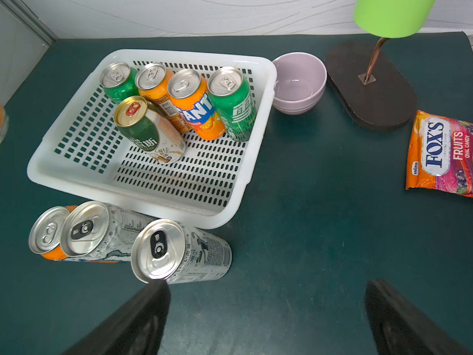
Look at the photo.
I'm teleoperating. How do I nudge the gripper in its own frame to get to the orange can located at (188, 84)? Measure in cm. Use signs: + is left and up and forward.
+11.8, +6.2, +28.1
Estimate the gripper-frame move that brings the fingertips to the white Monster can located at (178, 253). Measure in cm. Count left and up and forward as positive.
+8.0, -5.9, +7.8
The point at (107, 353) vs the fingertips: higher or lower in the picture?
lower
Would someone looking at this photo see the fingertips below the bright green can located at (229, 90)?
yes
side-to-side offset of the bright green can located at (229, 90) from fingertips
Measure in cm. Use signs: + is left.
+5.1
